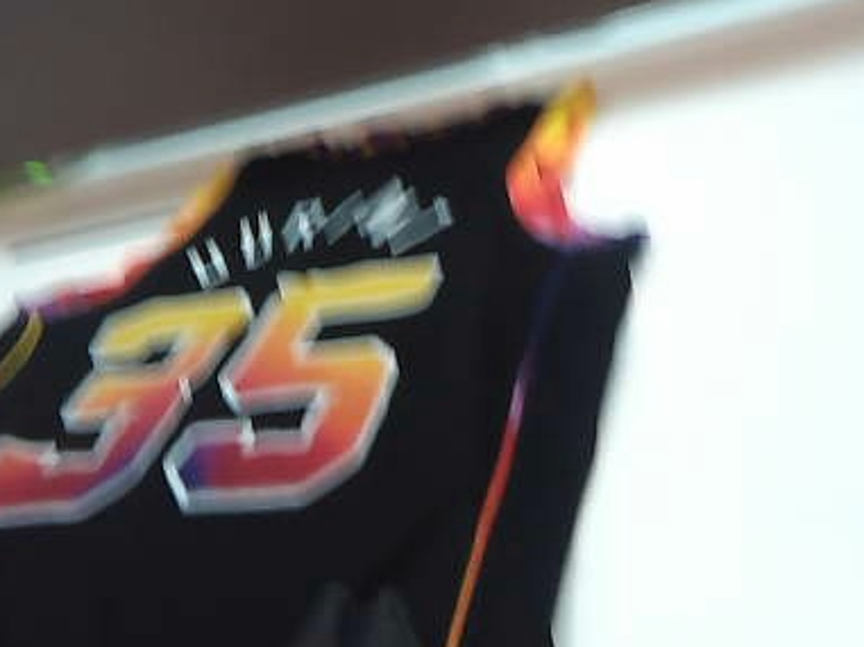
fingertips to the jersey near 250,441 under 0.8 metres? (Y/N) Y
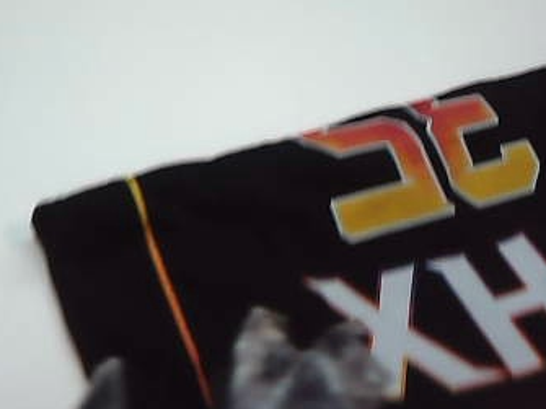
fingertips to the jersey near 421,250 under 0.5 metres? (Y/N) Y
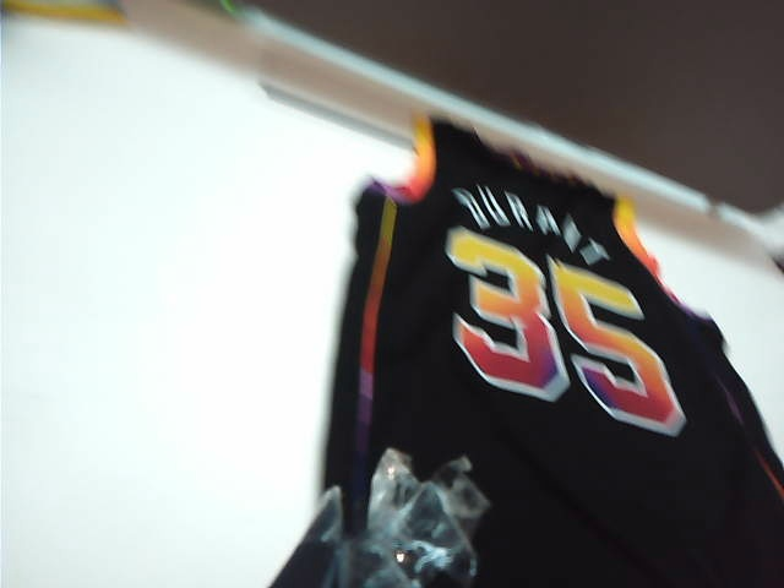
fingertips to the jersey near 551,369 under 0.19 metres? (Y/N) N
